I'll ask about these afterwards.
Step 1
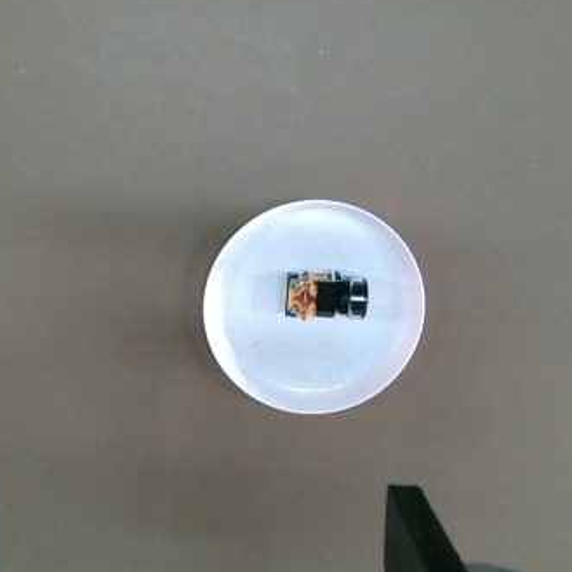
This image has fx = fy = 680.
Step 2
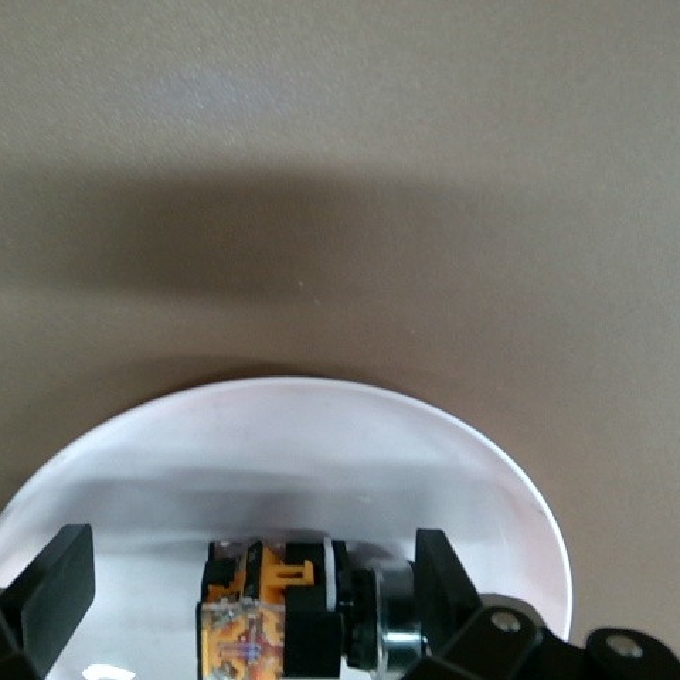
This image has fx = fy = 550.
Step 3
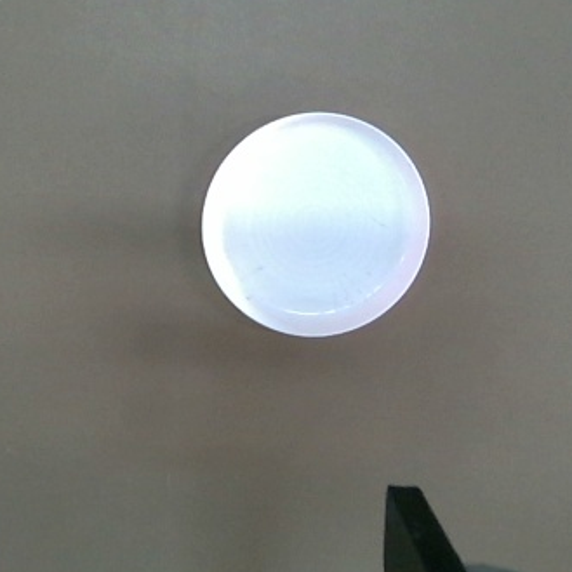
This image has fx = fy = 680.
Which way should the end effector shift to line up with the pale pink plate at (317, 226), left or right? The pale pink plate at (317, 226)? right.
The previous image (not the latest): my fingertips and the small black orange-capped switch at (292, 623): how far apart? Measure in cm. Distance is 2.5 centimeters.
